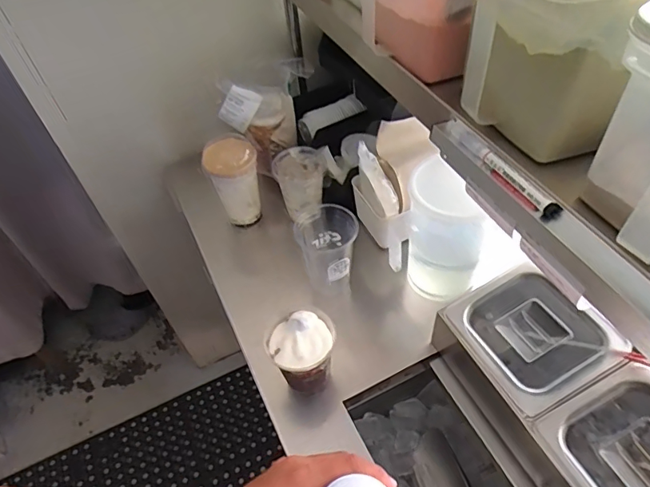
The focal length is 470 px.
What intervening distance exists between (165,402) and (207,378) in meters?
0.148

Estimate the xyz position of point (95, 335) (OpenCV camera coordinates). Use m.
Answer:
(-0.812, 0.328, 1.664)

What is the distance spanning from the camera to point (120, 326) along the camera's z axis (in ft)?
5.534

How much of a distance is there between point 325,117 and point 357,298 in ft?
1.244

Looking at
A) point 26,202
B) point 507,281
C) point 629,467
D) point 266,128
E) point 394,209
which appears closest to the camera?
point 629,467

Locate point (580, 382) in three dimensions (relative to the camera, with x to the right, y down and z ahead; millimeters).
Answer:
(302, 164, 548)

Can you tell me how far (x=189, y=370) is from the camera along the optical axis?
1593mm

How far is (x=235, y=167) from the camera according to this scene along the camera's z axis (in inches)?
30.20

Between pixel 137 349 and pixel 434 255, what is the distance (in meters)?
1.291

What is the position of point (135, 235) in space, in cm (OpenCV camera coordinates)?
(-53.1, -2.1, 132.4)

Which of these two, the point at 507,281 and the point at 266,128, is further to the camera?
the point at 266,128

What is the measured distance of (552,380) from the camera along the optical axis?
1.836 feet

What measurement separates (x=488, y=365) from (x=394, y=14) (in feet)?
1.437

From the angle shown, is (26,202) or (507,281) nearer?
(507,281)

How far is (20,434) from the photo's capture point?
4.667 ft

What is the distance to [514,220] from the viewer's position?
45.9 centimetres

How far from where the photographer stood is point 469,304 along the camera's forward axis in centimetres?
63.8

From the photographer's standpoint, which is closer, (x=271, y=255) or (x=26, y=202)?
(x=271, y=255)

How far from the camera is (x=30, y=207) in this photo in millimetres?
1269

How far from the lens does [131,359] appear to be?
63.27 inches

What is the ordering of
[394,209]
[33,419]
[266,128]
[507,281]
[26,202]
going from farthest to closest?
[33,419] → [26,202] → [266,128] → [394,209] → [507,281]

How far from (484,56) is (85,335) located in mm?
1658

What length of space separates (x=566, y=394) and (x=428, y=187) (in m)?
0.326
